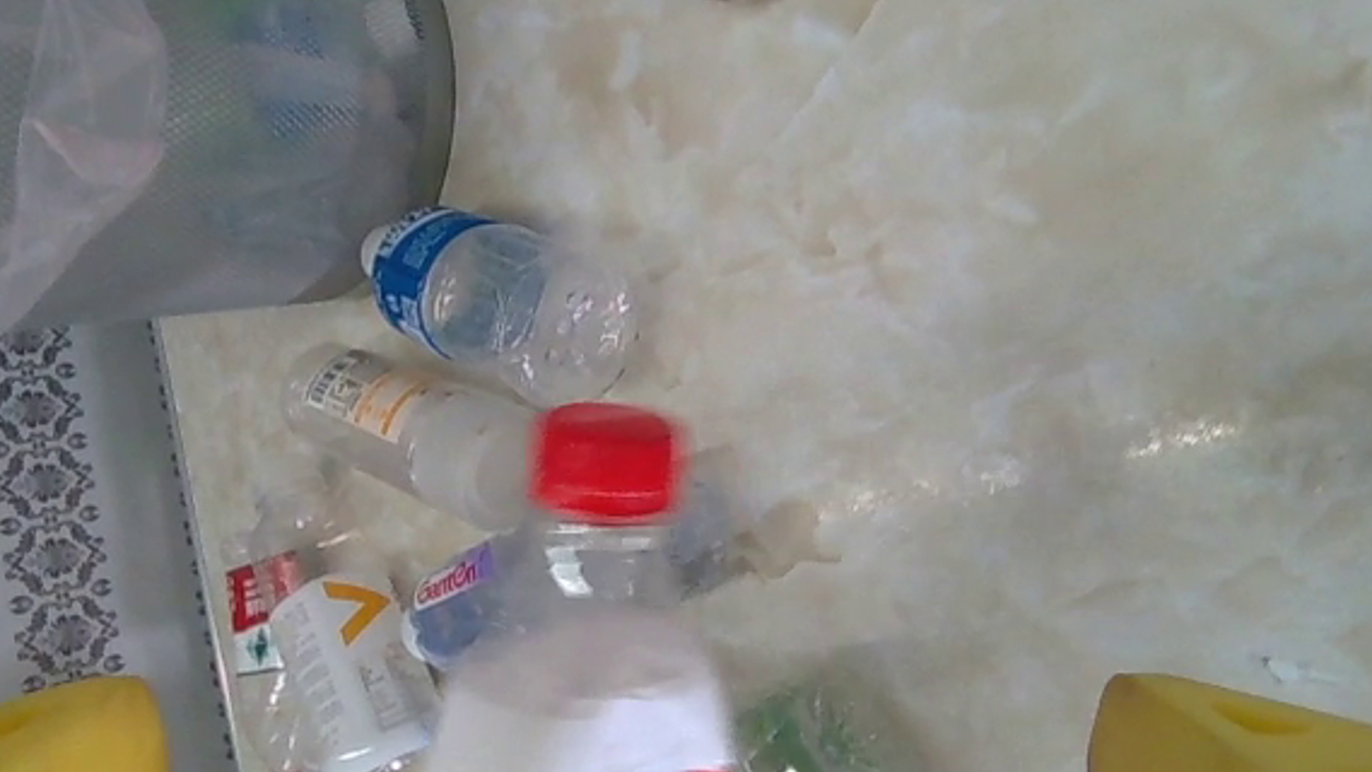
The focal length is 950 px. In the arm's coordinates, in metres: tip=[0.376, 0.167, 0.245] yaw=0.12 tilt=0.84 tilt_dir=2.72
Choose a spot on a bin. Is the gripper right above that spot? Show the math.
Bin: at (116, 90)
Going straight down, the gripper lands at: (1205, 458)
Error right in the image ~ -0.297 m
Error up in the image ~ 0.118 m
Image right, in the arm's axes = (cos(yaw), sin(yaw)) = (cos(0.12), sin(0.12)) = (0.993, 0.120)
Image up, in the arm's axes = (-sin(yaw), cos(yaw)) = (-0.120, 0.993)
Move = error right * image right + error up * image up = -0.297 * (0.993, 0.120) + 0.118 * (-0.120, 0.993) = (-0.309, 0.082) m
Goal = tip + move = (0.376, 0.167) + (-0.309, 0.082) = (0.067, 0.249) m
Length of the move = sqrt((-0.309)**2 + 0.082**2) = 0.320 m
Lined up (within 0.02 m)? 0.320 >= 0.02, so no
